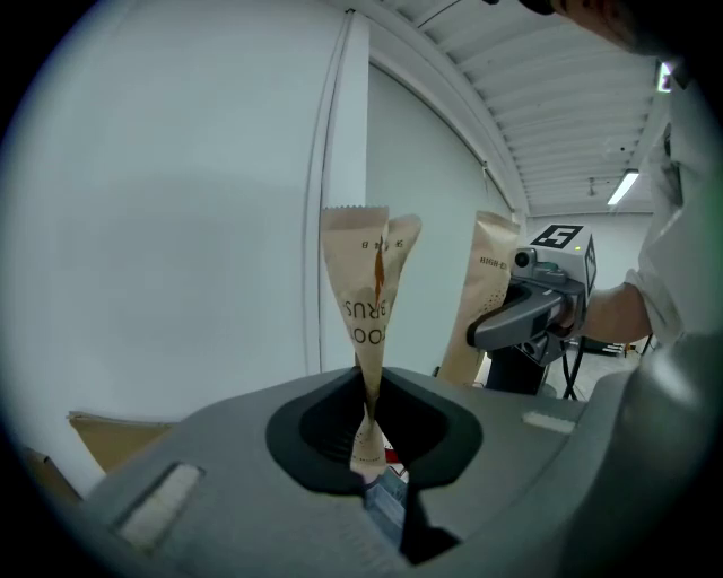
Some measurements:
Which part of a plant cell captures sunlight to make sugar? The chloroplast
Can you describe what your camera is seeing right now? My gripper's dark jaws are pinching a tan paper packet with printed lettering, while a person's arm and another gripper-like device are beside a second tan paper piece on the right, in a white room with a ribbed ceiling.
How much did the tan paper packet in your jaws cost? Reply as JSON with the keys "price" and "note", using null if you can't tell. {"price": null, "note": "The photo doesn't show what the packet cost, so I can't tell."}
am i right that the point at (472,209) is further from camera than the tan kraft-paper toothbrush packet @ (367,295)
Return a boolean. True
